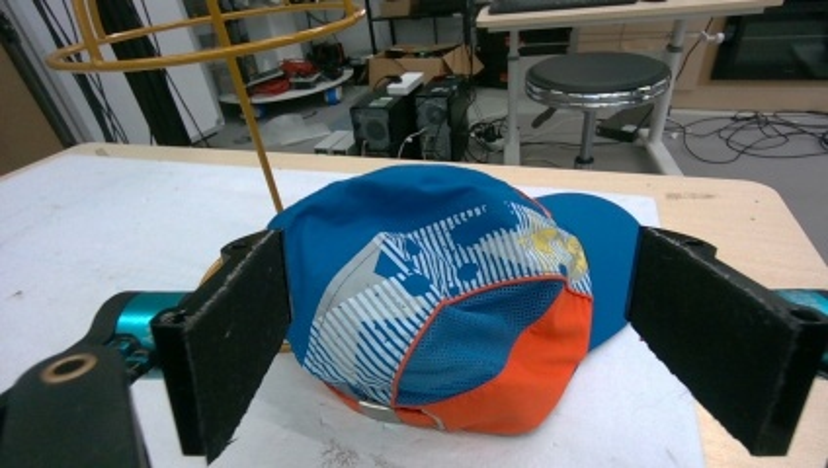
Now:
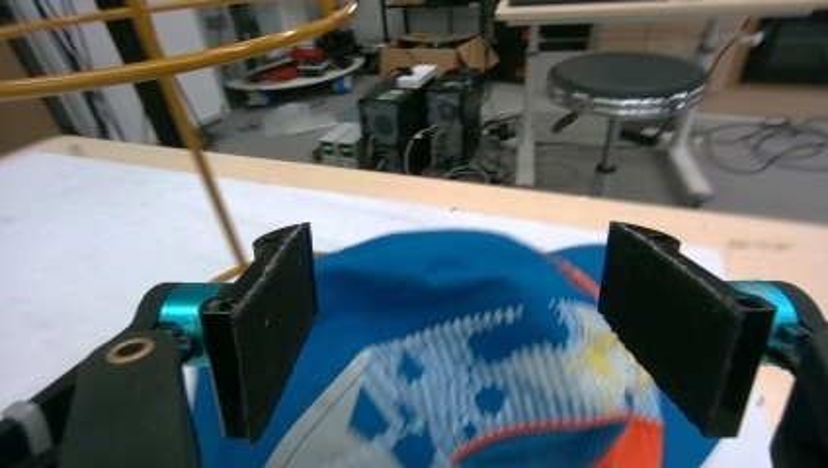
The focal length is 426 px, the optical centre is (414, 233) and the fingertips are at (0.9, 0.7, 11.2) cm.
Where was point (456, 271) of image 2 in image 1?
[440, 183]
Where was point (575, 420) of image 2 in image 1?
[524, 275]
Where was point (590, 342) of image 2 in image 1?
[535, 231]
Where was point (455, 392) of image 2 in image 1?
[443, 266]
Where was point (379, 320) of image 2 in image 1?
[388, 219]
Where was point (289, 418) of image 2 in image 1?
[333, 269]
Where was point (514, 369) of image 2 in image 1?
[482, 249]
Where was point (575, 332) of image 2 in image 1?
[522, 221]
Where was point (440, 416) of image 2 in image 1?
[433, 278]
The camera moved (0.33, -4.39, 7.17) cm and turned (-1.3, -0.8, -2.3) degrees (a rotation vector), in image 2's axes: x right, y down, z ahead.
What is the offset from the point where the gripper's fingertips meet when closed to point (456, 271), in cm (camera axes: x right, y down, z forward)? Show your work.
In image 1: (440, 183)
Lens distortion: small
Without the rotation = (440, 183) rotated by (1.3, 0.8, 2.3) degrees = (448, 174)
Parallax in y = 174 - 271 = -97 px
Pixels from centre = 174 - 233 = -59 px
Depth = (focal length × move down - pixels from centre × move ahead) / parallax = (426 × (-4.39) - (-59) × 7.17) / (-97) = (-1870.14 - (-423.03)) / (-97) = -1447.11 / (-97) = 14.9 cm
Right of the camera = (x - centre x) × depth / focal length = (456 - 414) × 14.9 / 426 = 1.5 cm
Down from the camera = (y - centre y) × depth / focal length = (271 - 233) × 14.9 / 426 = 1.3 cm
From the fingertips = (right, down, depth) - fingertips = (1.5, 1.3, 14.9) - (0.9, 0.7, 11.2) = (0.6, 0.6, 3.7) cm
Would the fingertips close on that exact spot? no
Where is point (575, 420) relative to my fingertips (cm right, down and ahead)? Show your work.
In image 1: (524, 275)
Lens distortion: small
Without the rotation = (524, 275) rotated by (1.3, 0.8, 2.3) degrees = (529, 270)
Parallax in y = 270 - 420 = -150 px
Pixels from centre = 270 - 233 = 37 px
Depth = (focal length × move down - pixels from centre × move ahead) / parallax = (426 × (-4.39) - 37 × 7.17) / (-150) = (-1870.14 - 265.29) / (-150) = -2135.43 / (-150) = 14.2 cm
Right of the camera = (x - centre x) × depth / focal length = (575 - 414) × 14.2 / 426 = 5.4 cm
Down from the camera = (y - centre y) × depth / focal length = (420 - 233) × 14.2 / 426 = 6.2 cm
From the fingertips = (right, down, depth) - fingertips = (5.4, 6.2, 14.2) - (0.9, 0.7, 11.2) = (4.5, 5.5, 3.0) cm
Would the fingertips close on that exact spot? no
